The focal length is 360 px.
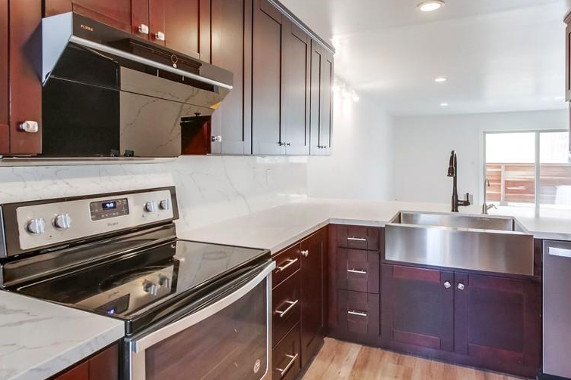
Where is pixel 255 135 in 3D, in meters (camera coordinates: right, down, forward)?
(-0.17, -0.31, 2.03)

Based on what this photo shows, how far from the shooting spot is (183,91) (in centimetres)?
145

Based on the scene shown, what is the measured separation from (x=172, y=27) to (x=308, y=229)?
1.26 meters

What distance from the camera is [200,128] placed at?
1.70 metres

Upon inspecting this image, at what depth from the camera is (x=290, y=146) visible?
96.4 inches

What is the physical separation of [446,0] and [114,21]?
1894mm

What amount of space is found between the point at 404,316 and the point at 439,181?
616 cm

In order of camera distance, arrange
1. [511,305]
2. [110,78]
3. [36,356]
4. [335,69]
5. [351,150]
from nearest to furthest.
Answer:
[36,356], [110,78], [511,305], [335,69], [351,150]

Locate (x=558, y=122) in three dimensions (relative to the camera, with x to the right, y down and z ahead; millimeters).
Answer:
(5329, -1329, 6556)

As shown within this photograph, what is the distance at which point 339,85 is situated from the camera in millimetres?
4347

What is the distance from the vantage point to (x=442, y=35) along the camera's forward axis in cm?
271

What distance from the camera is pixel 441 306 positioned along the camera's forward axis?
2254 mm

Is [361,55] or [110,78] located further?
[361,55]

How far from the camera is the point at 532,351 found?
2055 millimetres

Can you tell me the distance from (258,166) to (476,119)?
21.1 feet

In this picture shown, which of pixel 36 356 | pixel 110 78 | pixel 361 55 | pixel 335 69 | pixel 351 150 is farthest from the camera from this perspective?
pixel 351 150

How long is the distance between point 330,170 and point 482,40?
203 cm

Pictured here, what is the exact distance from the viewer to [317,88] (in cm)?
288

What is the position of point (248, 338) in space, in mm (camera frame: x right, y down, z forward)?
(-141, 582, 1466)

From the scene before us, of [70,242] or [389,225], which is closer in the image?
[70,242]

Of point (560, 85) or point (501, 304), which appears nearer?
point (501, 304)

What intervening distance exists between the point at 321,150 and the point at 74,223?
6.76ft

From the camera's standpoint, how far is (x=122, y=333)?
940mm
